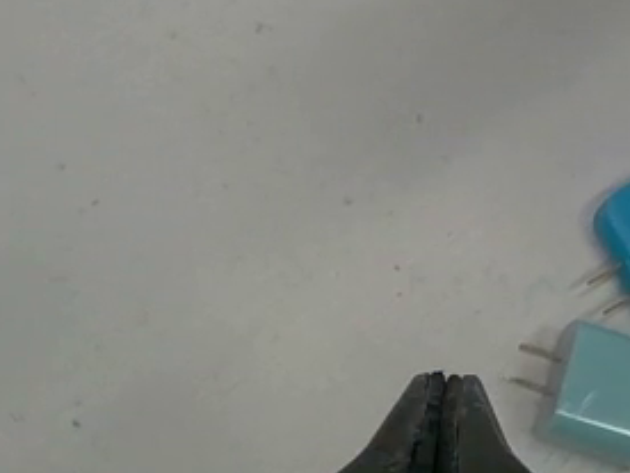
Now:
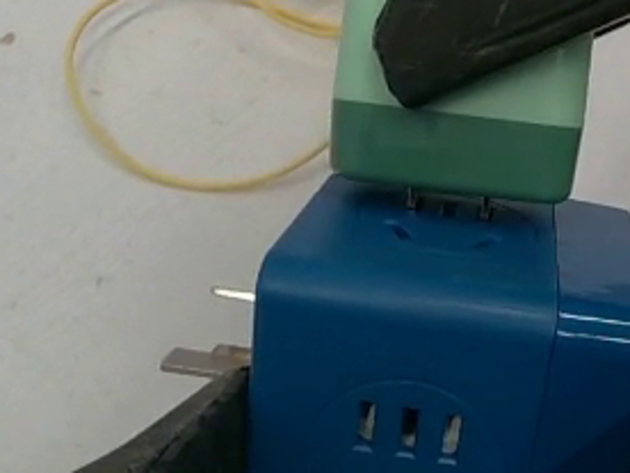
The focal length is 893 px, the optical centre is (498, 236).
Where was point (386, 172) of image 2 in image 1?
moved
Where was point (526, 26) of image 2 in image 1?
moved
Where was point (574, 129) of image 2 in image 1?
moved
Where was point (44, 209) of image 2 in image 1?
out of view
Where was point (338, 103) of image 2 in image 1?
moved
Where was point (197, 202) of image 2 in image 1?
out of view
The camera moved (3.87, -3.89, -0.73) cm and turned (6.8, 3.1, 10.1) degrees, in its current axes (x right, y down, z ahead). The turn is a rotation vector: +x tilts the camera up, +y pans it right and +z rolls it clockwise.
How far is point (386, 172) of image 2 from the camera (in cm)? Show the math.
Same point in image 1: it moved, so can't triangulate
Depth by eye ≈ 14.0 cm
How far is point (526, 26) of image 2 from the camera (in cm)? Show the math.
Same point in image 1: it moved, so can't triangulate
Depth by eye ≈ 12.4 cm
